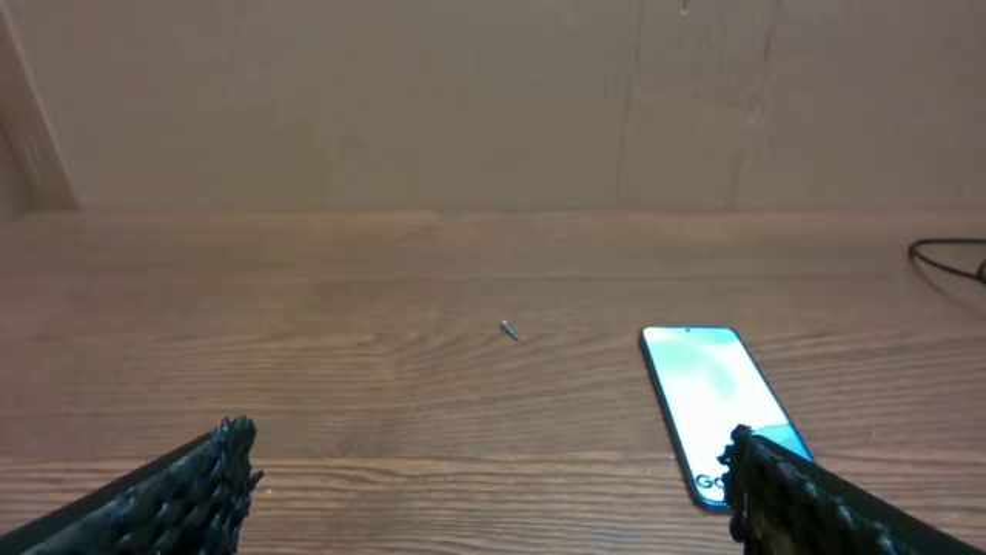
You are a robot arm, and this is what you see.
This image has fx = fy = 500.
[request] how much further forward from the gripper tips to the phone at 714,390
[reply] Approx. 19.6 centimetres.
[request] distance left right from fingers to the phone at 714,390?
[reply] About 14.7 centimetres to the right.
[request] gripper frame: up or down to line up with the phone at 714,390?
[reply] It's down in the gripper's frame.
